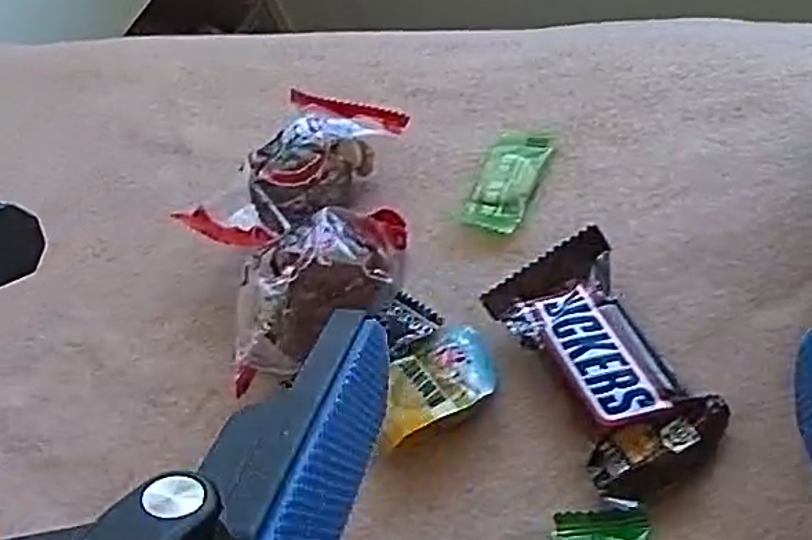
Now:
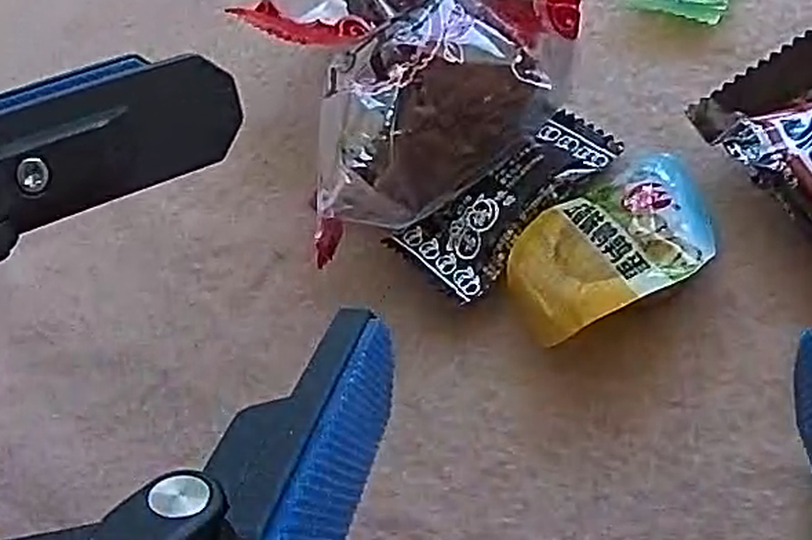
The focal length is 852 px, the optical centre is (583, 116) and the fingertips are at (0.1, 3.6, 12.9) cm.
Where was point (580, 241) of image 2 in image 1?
[404, 383]
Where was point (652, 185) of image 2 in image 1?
[454, 347]
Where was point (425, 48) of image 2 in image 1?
[305, 255]
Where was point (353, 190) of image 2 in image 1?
[260, 348]
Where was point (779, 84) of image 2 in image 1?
[547, 278]
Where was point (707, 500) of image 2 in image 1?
out of view
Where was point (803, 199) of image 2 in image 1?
[549, 357]
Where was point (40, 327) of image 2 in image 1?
[33, 439]
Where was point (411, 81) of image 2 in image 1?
[297, 277]
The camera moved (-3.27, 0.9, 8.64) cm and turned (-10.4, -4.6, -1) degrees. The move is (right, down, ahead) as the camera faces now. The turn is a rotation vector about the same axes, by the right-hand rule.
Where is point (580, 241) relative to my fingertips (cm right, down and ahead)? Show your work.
Same point in image 1: (404, 383)
Lens distortion: too large to triangulate
Estimated depth: about 16.3 cm
Right of the camera = (x - centre x) * depth / focal length = (580 - 583) * 16.3 / 852 = -0.1 cm
Down from the camera = (y - centre y) * depth / focal length = (241 - 116) * 16.3 / 852 = 2.4 cm
From the fingertips = (right, down, depth) - fingertips = (-0.1, 2.4, 16.3) - (0.1, 3.6, 12.9) = (-0.2, -1.2, 3.4) cm
Between the fingers? no
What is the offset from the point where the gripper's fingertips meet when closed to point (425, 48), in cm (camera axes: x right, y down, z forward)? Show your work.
Same point in image 1: (305, 255)
Lens distortion: too large to triangulate
Estimated depth: about 17.4 cm
Right of the camera = (x - centre x) * depth / focal length = (425 - 583) * 17.4 / 852 = -3.2 cm
Down from the camera = (y - centre y) * depth / focal length = (48 - 116) * 17.4 / 852 = -1.4 cm
From the fingertips = (right, down, depth) - fingertips = (-3.2, -1.4, 17.4) - (0.1, 3.6, 12.9) = (-3.3, -5.0, 4.5) cm
Between the fingers? no
